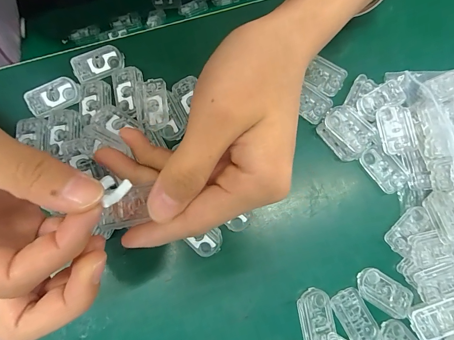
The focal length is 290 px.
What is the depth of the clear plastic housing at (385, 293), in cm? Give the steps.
Endpoints: (357, 275), (409, 308)
Physical size: about 4.2 cm
Size in pixels = sqrt((409 - 357)^2 + (308 - 275)^2) = 62 px
Distance = focal length * physical size / size in pixels = 290 * 4.2 / 62 = 19.6 cm
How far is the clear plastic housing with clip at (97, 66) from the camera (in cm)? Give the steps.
Endpoints: (73, 73), (123, 55)
Physical size: about 3.9 cm
Size in pixels = sqrt((123 - 73)^2 + (73 - 55)^2) = 53 px
Distance = focal length * physical size / size in pixels = 290 * 3.9 / 53 = 21.3 cm
